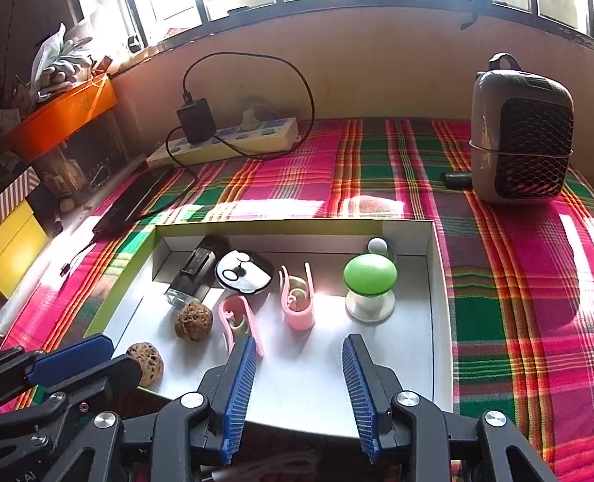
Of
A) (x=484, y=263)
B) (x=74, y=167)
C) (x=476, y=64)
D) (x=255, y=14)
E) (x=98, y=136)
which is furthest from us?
(x=98, y=136)

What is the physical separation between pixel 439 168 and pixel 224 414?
339 mm

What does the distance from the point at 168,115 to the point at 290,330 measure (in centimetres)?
53.0

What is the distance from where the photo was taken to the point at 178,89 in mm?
491

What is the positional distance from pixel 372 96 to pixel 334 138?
4.58 inches

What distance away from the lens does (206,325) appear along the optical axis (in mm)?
189

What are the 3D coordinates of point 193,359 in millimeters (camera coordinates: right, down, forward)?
(-72, 81, 187)

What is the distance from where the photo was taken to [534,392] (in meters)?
0.121

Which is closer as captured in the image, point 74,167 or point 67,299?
point 67,299

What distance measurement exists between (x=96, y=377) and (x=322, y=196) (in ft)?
0.851

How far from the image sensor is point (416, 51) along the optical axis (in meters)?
0.369

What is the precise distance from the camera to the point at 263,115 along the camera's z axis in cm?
48.3

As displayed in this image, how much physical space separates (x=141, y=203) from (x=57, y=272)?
0.160 metres

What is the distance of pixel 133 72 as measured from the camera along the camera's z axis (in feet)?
1.547

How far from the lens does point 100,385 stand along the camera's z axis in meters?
0.101

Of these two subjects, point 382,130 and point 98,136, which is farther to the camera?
point 98,136

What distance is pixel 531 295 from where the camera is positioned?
0.171 m

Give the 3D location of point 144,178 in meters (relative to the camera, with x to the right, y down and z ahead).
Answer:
(-0.247, -0.106, 0.436)

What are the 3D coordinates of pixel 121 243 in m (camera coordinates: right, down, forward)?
(-0.216, -0.001, 0.322)

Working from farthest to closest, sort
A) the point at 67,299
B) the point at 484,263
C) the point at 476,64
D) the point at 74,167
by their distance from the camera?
the point at 74,167 → the point at 476,64 → the point at 67,299 → the point at 484,263

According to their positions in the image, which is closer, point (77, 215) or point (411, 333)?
point (411, 333)

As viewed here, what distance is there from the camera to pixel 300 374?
0.168 m
